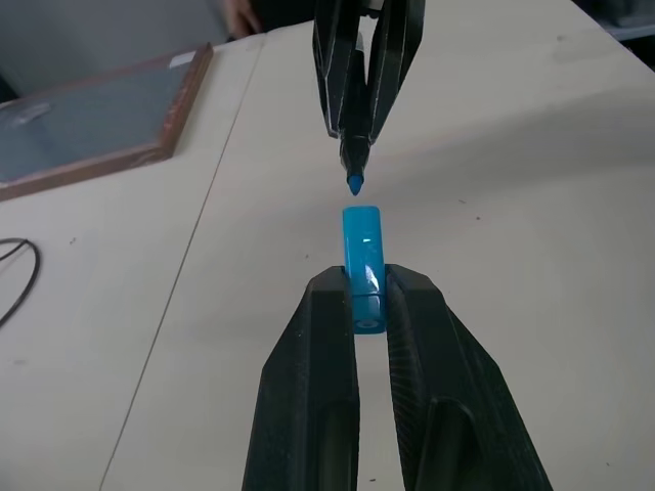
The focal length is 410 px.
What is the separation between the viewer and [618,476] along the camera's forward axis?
156 millimetres

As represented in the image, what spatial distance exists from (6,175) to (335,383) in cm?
54.5

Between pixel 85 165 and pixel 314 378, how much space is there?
45.3 cm

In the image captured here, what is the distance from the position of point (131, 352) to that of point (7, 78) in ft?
2.912

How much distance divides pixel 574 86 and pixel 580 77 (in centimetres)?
1.6

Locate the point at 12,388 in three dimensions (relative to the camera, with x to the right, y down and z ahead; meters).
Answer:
(-0.208, 0.093, 0.260)

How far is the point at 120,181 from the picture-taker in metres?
0.408

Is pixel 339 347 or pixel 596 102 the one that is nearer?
pixel 339 347

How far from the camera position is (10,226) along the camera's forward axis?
400 millimetres

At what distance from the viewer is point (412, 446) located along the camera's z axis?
0.065 meters

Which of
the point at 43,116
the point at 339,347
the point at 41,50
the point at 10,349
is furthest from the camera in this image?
the point at 41,50

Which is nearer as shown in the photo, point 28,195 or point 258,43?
point 28,195

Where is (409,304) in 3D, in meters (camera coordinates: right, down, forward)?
(0.015, 0.011, 0.077)

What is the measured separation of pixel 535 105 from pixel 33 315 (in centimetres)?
43.0

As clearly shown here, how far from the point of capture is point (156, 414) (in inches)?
8.82

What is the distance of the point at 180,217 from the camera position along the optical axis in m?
0.342

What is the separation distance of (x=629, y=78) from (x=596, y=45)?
66 mm

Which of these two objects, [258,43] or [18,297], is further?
[258,43]

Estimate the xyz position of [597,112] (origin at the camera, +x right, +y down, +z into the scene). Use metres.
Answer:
(0.204, -0.103, 0.305)

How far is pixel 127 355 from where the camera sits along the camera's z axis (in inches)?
10.09

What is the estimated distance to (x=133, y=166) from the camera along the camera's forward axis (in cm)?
41.7

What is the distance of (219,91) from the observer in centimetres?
50.2

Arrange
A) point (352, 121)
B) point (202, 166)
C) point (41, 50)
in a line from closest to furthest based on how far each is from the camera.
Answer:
point (352, 121)
point (202, 166)
point (41, 50)
